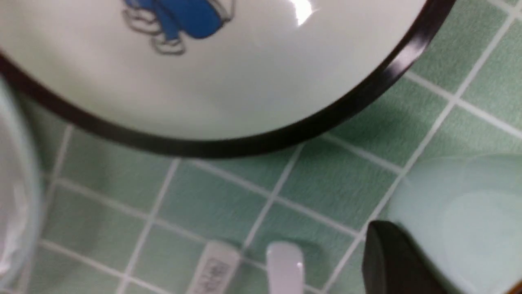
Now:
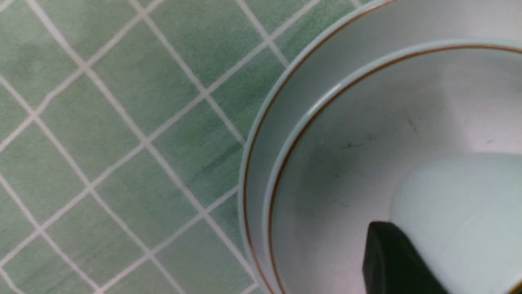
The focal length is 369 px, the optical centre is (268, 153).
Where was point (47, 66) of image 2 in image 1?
out of view
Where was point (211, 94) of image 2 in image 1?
out of view
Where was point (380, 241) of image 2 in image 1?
on the gripper
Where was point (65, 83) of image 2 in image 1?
out of view
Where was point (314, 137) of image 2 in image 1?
out of view
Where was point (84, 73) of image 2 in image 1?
out of view
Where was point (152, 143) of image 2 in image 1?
out of view
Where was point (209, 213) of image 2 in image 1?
out of view
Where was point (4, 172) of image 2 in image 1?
out of view
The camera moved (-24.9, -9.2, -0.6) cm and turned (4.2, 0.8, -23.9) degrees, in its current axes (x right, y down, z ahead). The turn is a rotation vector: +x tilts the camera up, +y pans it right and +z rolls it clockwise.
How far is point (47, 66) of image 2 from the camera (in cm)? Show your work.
Match in image 1: out of view, so can't triangulate
Depth ~ 19.0 cm
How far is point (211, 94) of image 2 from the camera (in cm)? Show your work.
Match in image 1: out of view, so can't triangulate
Depth ~ 18.1 cm
